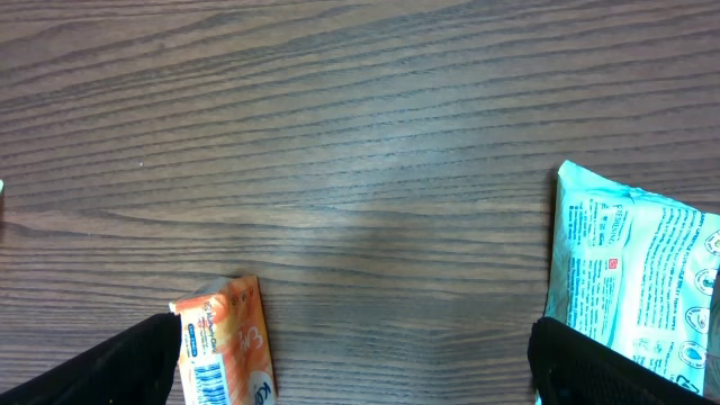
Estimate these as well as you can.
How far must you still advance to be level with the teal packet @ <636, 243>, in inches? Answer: approx. 3.1 in
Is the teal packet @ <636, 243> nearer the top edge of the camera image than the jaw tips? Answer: yes
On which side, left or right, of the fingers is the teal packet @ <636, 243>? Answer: right
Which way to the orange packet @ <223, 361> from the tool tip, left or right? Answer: left
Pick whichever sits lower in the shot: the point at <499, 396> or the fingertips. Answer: the point at <499, 396>
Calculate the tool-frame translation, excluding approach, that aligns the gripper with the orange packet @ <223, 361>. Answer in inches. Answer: 2.4 in to the left, 2.5 in down
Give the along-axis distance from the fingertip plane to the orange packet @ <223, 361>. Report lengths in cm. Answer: approx. 4.7 cm
